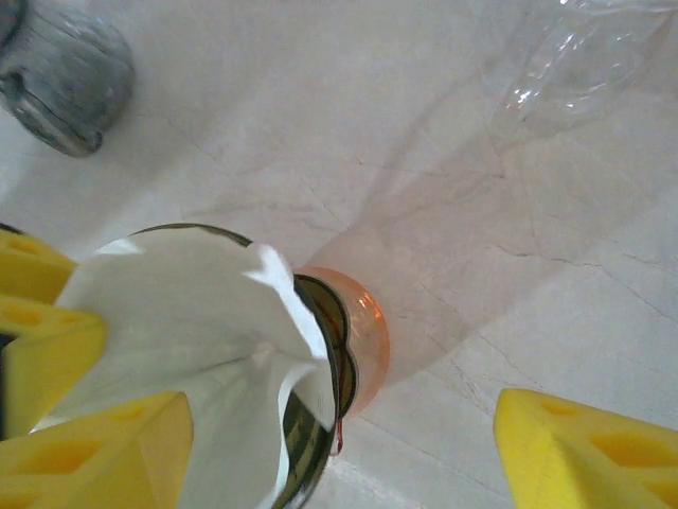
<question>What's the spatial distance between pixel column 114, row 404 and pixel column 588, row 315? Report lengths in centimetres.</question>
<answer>26.2 centimetres</answer>
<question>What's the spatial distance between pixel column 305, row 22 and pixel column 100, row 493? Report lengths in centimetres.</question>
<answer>33.7 centimetres</answer>
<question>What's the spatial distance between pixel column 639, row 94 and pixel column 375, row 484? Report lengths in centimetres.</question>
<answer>30.5 centimetres</answer>
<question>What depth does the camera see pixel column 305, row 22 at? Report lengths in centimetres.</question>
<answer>32.0 centimetres</answer>
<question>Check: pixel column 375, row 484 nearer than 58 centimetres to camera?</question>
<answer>yes</answer>
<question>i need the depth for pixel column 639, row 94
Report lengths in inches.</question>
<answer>10.5 inches</answer>
